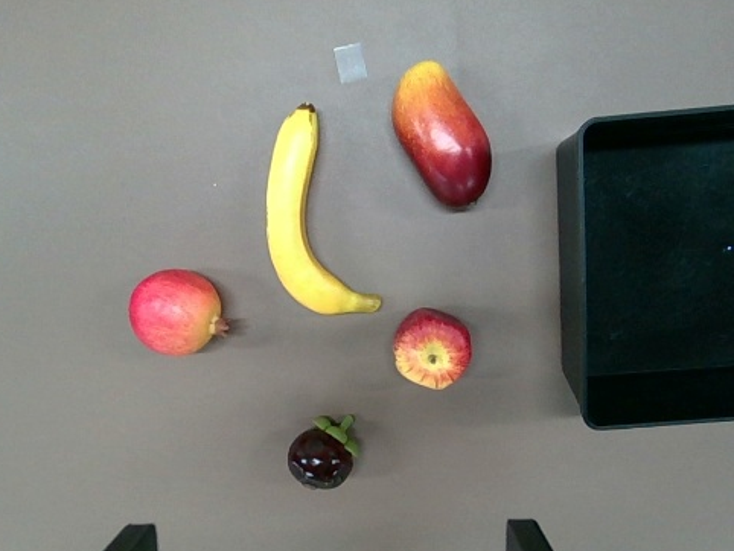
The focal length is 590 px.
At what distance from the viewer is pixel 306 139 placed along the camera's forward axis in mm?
502

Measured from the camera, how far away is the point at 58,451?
1.959 feet

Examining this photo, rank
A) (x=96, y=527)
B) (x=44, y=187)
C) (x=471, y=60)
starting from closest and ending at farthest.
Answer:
(x=471, y=60), (x=44, y=187), (x=96, y=527)

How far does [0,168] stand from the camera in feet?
1.806

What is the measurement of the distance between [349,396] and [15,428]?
346 mm

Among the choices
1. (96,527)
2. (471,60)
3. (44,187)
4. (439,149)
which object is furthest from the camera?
(96,527)

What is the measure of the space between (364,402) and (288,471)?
108 mm

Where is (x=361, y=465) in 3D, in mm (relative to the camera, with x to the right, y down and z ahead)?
(-5, 191, 582)

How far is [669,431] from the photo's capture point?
56.1 cm

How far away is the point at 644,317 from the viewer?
543 mm

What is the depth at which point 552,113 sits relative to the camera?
51.9cm

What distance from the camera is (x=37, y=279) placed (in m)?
0.567

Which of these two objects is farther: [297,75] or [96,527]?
[96,527]

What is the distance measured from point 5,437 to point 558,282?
57.5 cm

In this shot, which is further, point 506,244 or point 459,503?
point 459,503

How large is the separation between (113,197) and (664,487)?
602mm

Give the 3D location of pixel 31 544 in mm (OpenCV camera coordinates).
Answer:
(-363, 290, 619)

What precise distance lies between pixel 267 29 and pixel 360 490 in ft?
1.449

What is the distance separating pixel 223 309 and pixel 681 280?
0.427 m

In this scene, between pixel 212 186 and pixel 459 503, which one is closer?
pixel 212 186

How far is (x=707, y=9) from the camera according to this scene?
1.636 feet

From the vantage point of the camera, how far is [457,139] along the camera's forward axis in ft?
1.551

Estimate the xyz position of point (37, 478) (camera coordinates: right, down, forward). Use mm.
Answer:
(-345, 213, 604)
